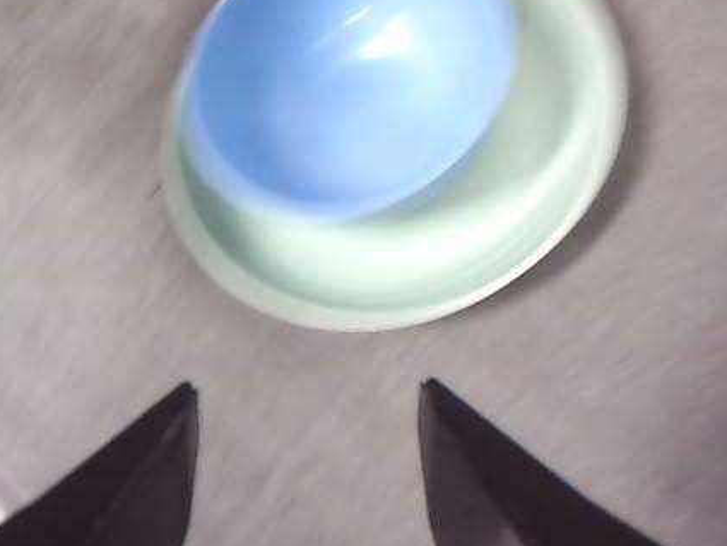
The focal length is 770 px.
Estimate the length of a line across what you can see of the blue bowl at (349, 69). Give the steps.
True size ≈ 13.8 cm
Edge pixels: (185, 71), (512, 71)
Size in pixels = 512 - 185 = 327 px
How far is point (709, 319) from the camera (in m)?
0.29
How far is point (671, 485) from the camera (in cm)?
27.2
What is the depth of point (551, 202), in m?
0.32
